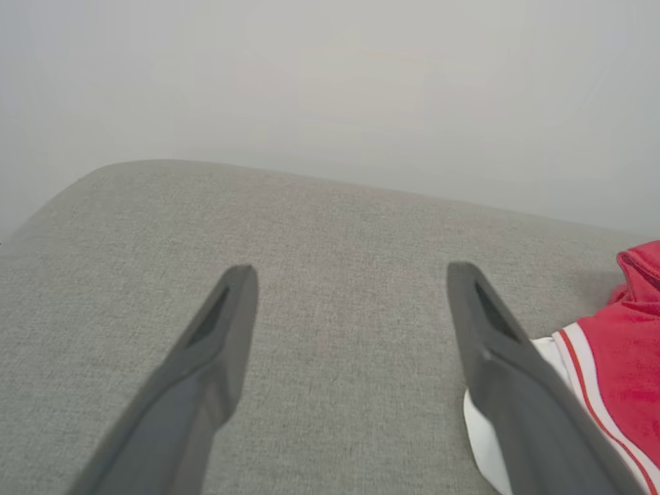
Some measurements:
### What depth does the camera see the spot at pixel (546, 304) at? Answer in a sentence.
From the viewpoint of this photo, the spot at pixel (546, 304) is 343 millimeters away.

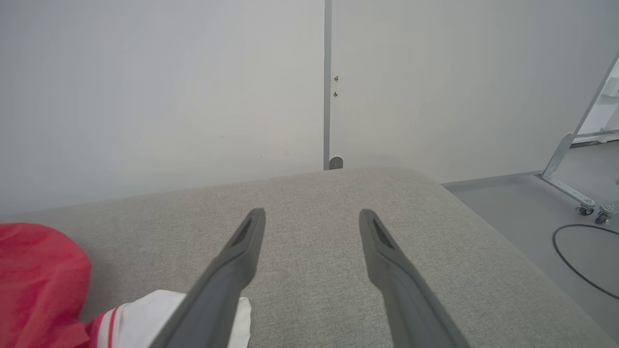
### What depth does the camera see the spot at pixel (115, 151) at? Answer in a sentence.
From the viewpoint of this photo, the spot at pixel (115, 151) is 522 millimeters away.

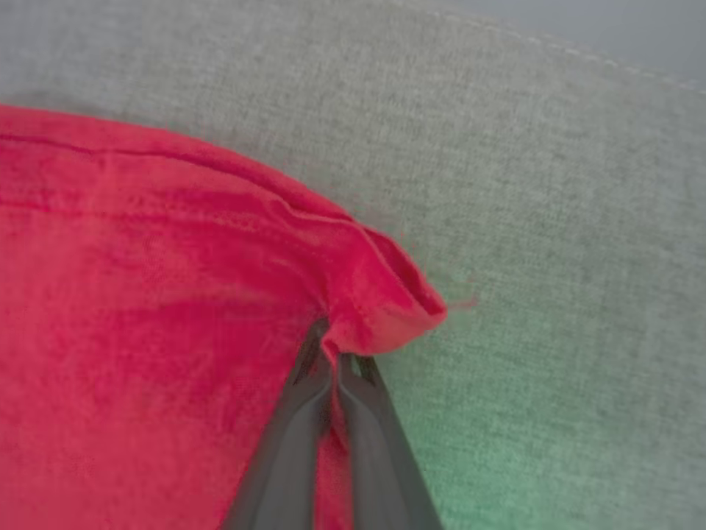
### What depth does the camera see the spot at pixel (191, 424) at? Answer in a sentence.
From the viewpoint of this photo, the spot at pixel (191, 424) is 98 millimeters away.

